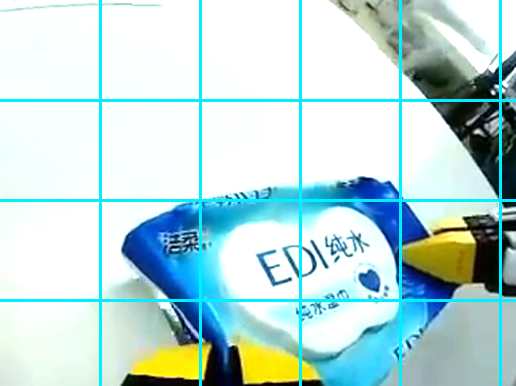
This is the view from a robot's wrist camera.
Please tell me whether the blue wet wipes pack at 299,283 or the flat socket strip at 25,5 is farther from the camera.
The flat socket strip
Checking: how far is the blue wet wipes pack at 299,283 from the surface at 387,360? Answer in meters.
Approx. 0.056 meters
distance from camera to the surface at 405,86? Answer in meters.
Approx. 0.529 meters
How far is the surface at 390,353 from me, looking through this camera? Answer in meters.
Approx. 0.135 meters
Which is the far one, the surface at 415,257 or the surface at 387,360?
The surface at 415,257
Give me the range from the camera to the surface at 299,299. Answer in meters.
Approx. 0.129 meters
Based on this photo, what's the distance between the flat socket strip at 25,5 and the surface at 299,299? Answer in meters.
Approx. 0.344 meters
